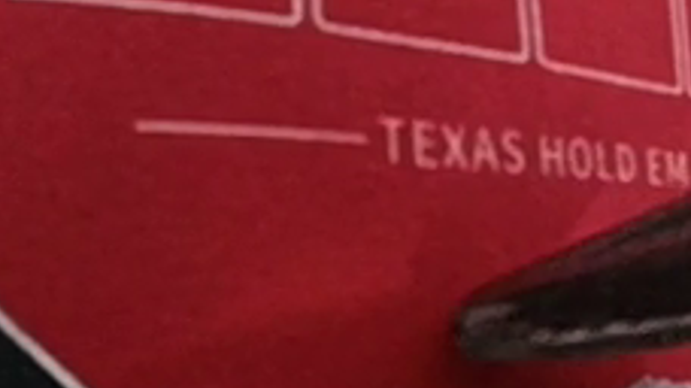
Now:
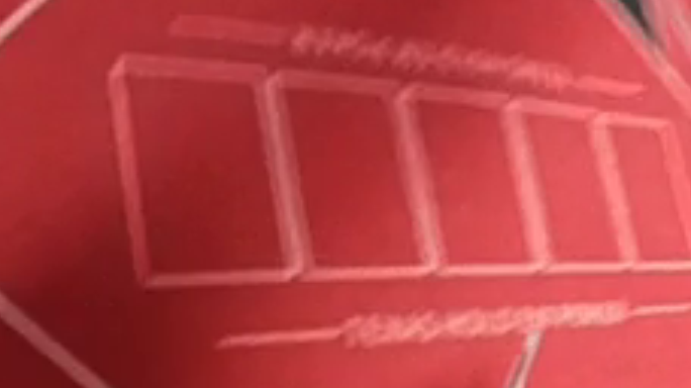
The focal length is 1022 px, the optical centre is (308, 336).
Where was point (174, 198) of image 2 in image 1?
out of view
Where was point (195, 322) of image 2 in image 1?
[99, 78]
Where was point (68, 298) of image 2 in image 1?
out of view
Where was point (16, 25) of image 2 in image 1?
out of view
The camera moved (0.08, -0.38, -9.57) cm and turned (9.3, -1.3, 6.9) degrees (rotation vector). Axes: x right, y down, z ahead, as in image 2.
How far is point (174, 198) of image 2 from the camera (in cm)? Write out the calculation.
In image 1: out of view, so can't triangulate
Depth ≈ 19.7 cm
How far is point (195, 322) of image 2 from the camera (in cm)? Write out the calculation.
In image 1: (99, 78)
Lens distortion: too large to triangulate
Depth ≈ 19.4 cm
